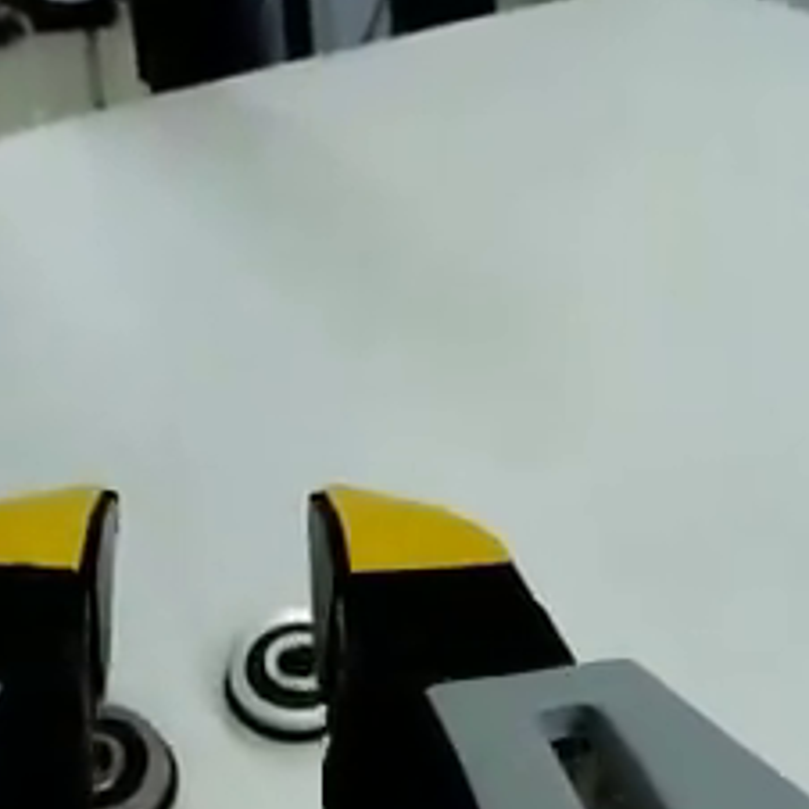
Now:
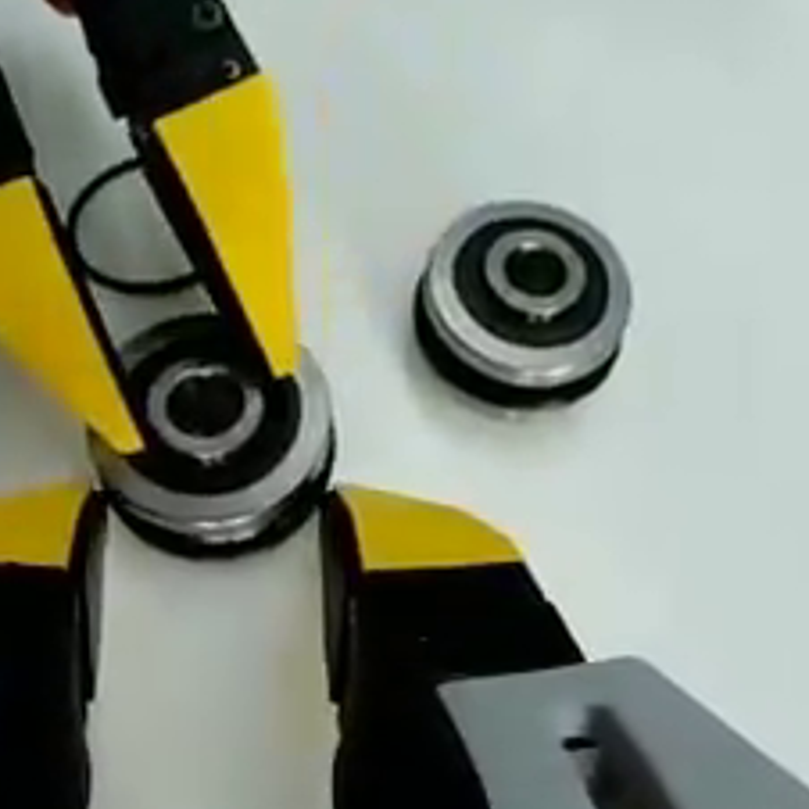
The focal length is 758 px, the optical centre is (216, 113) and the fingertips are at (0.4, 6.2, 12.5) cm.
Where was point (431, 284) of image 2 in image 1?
[232, 677]
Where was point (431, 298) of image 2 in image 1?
[234, 685]
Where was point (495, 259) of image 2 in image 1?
[271, 657]
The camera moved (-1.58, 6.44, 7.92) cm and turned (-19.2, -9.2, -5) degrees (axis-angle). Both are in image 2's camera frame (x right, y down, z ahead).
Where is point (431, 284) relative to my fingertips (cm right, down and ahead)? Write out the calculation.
Match in image 1: (232, 677)
Lens distortion: too large to triangulate
Estimated depth ≈ 13.6 cm
Right of the camera ≈ 4.0 cm
Down from the camera ≈ 3.2 cm
Offset = (right, down, depth) − fingertips = (4.0, 3.2, 13.6) − (0.4, 6.2, 12.5) = (3.6, -3.0, 1.1) cm
Would closing now pinch that exact spot? no
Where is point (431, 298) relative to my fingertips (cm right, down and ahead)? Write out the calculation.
Match in image 1: (234, 685)
Lens distortion: too large to triangulate
Estimated depth ≈ 13.4 cm
Right of the camera ≈ 4.0 cm
Down from the camera ≈ 3.4 cm
Offset = (right, down, depth) − fingertips = (4.0, 3.4, 13.4) − (0.4, 6.2, 12.5) = (3.6, -2.8, 0.9) cm
Would closing now pinch that exact spot? no
